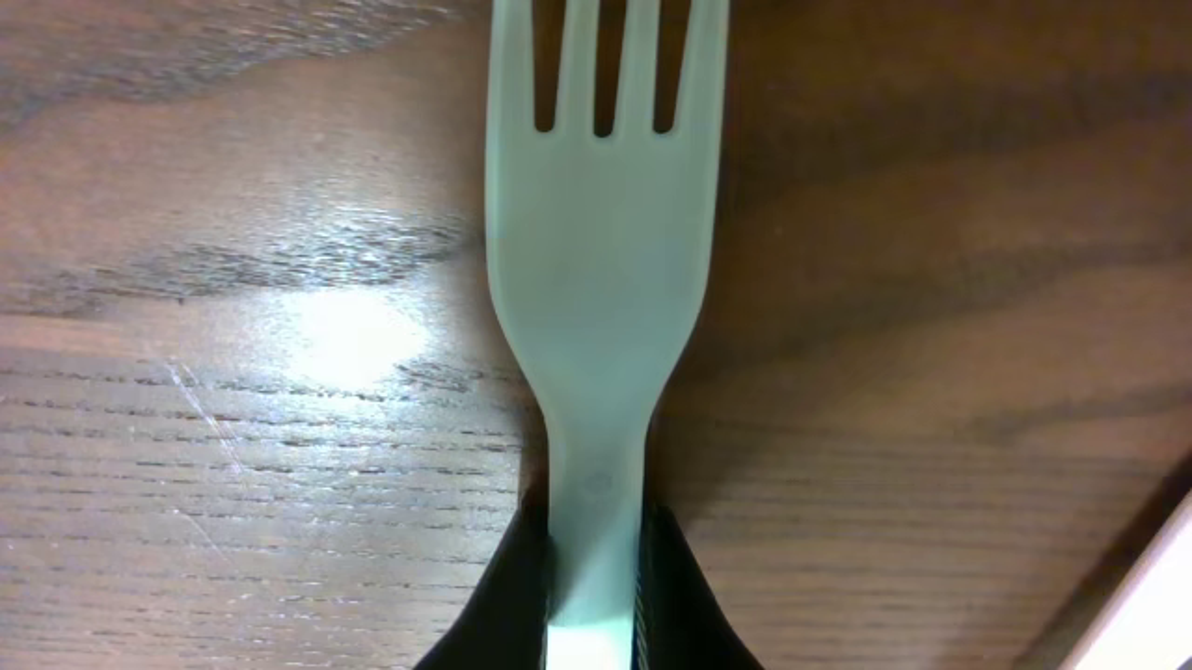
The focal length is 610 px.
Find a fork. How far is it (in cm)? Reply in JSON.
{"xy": [598, 201], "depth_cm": 7.0}
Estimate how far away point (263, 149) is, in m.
0.068
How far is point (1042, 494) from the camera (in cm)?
9.3
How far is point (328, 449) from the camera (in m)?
0.089
